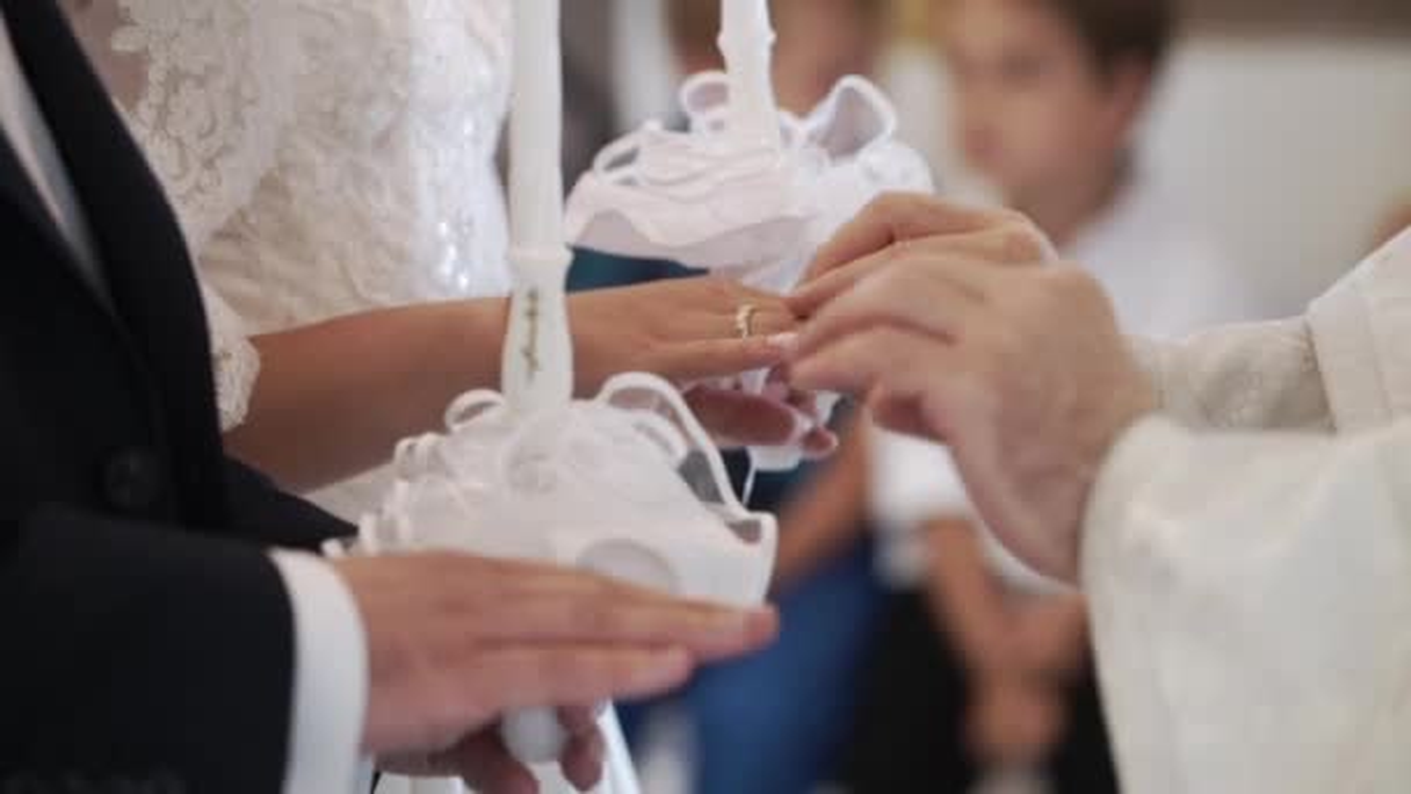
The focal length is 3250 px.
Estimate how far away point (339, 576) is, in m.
1.161
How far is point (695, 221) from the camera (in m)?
1.410
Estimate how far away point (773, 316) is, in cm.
143.6
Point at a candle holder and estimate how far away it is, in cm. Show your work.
Location: (743, 177)
Opposite edges: (576, 242), (892, 117)
Size in the image = √((892 - 576)² + (242 - 117)²) = 340 px
True size ≈ 15.0 cm
Distance = focal length · true size / size in the image = 3250 · 15.0 / 340 = 143.4 cm
